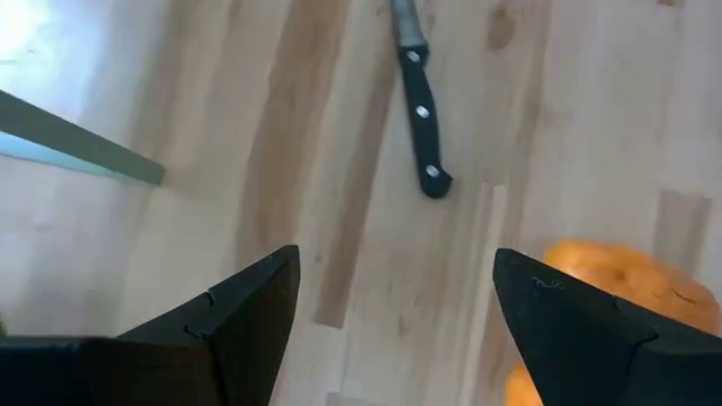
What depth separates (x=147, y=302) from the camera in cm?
24.5

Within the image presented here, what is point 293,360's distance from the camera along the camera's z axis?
234 mm

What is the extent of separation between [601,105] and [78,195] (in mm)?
366

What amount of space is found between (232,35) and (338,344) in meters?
0.229

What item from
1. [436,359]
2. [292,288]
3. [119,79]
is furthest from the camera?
[119,79]

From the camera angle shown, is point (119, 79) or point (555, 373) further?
point (119, 79)

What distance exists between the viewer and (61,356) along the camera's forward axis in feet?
0.114

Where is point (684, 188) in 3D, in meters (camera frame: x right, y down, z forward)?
(0.208, -0.010, 0.232)

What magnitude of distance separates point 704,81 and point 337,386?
313 millimetres

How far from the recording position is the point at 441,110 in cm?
24.9

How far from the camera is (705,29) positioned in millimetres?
245

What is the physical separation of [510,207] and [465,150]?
0.047m

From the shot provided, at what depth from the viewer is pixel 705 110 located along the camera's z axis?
0.238 meters

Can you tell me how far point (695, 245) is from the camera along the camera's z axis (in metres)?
0.227

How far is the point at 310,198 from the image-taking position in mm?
247

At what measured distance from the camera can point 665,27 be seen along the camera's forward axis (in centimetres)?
24.7

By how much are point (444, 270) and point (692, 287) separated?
0.127 meters

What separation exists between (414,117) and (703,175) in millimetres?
190

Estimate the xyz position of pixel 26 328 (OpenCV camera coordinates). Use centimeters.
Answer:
(-22.7, 8.5, 24.8)

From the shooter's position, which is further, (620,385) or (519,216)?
(519,216)

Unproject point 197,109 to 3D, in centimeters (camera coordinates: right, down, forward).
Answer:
(-11.6, -6.7, 26.1)

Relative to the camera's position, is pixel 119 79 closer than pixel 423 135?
No

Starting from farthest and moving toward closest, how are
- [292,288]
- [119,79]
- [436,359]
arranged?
1. [119,79]
2. [436,359]
3. [292,288]
